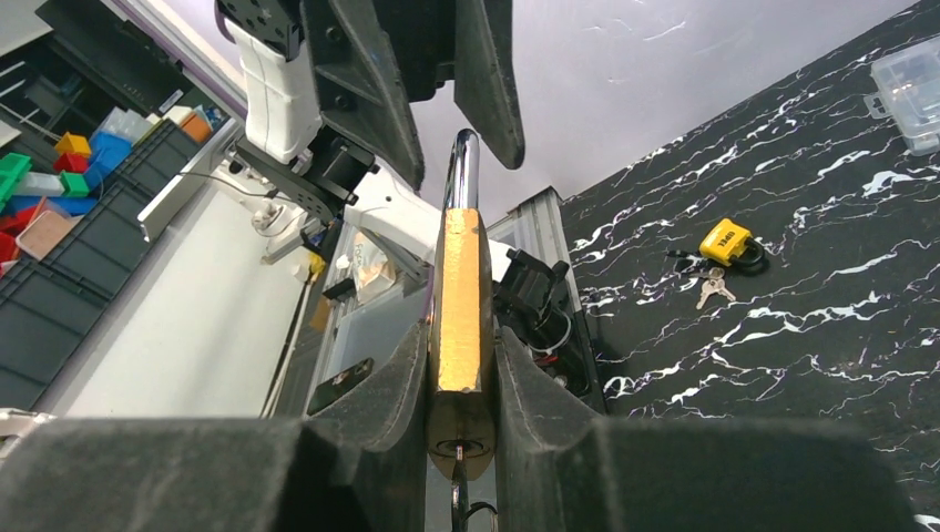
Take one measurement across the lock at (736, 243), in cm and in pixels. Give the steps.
True span ≈ 4.6 cm
Edges: (725, 265), (744, 228)
Span in pixels = √((744 − 725)² + (265 − 228)²) = 42 px
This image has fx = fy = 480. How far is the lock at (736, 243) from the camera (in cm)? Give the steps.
Depth = focal length × true span ÷ span in pixels = 480 × 4.6 ÷ 42 = 52.6 cm
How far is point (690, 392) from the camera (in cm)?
49.6
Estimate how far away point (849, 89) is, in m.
0.607
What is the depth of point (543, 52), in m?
0.704
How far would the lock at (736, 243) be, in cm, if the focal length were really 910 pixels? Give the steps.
Depth = focal length × true span ÷ span in pixels = 910 × 4.6 ÷ 42 = 99.7 cm
